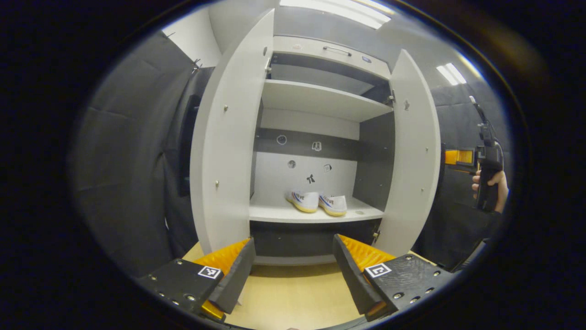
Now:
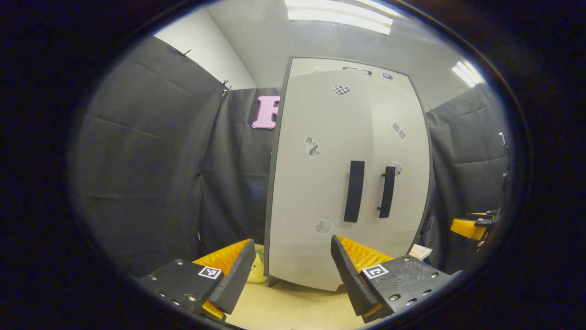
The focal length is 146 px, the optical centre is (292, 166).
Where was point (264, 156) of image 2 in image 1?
hidden
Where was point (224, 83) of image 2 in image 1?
[195, 62]
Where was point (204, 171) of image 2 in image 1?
[166, 150]
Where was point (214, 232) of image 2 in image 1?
[180, 218]
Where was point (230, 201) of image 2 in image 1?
hidden
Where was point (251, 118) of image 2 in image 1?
hidden
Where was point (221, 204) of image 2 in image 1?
[185, 186]
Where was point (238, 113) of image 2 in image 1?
[205, 90]
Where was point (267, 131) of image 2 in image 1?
hidden
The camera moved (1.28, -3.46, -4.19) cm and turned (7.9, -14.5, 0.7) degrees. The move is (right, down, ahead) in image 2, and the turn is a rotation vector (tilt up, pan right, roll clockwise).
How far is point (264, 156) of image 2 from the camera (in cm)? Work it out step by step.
Same point in image 1: hidden, so can't triangulate
Depth ~ 106.2 cm
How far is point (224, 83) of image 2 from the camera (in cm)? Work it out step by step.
Same point in image 1: (195, 62)
Lens distortion: too large to triangulate
Depth ~ 118.0 cm
